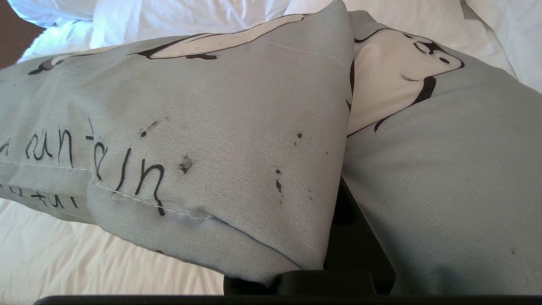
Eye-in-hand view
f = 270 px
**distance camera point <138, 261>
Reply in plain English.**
Around 53.8 cm.

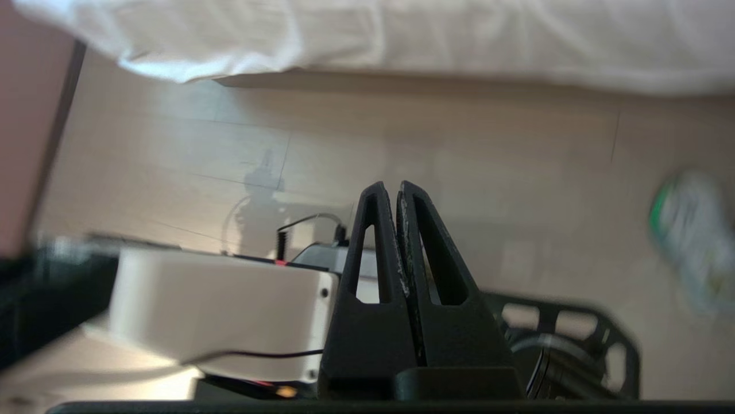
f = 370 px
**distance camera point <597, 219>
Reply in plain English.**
Around 84.5 cm.

